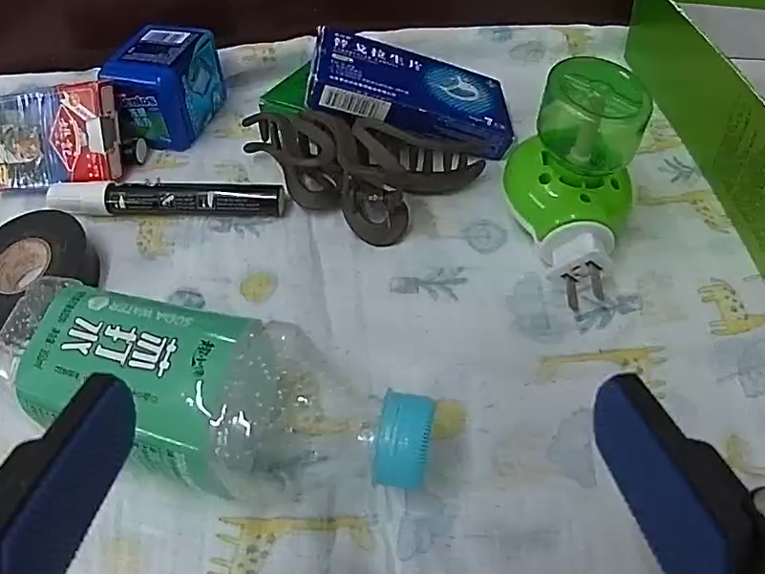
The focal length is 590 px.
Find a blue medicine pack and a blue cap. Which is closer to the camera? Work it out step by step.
Blue medicine pack: pixel (359, 76), depth: about 27.9 cm
Blue cap: pixel (402, 438), depth: about 16.0 cm
Compare the depths: 16.0 < 27.9
Answer: blue cap
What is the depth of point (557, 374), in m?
0.213
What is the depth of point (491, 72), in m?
0.358
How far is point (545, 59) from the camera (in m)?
0.363
